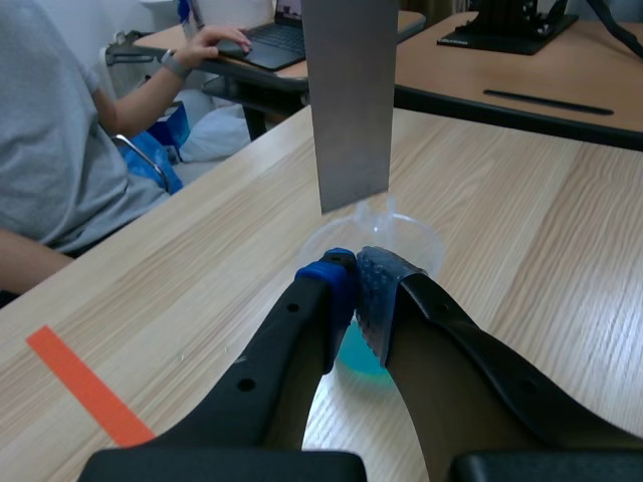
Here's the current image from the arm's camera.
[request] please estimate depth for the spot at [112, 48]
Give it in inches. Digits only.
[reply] 66.6
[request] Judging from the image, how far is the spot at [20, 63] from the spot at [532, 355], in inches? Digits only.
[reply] 32.0
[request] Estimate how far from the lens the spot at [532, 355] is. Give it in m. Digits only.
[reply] 0.284
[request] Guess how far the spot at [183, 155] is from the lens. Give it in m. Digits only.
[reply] 2.007
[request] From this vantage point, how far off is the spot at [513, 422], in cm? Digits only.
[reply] 6.1
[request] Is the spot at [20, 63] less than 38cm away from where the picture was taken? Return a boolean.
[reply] false
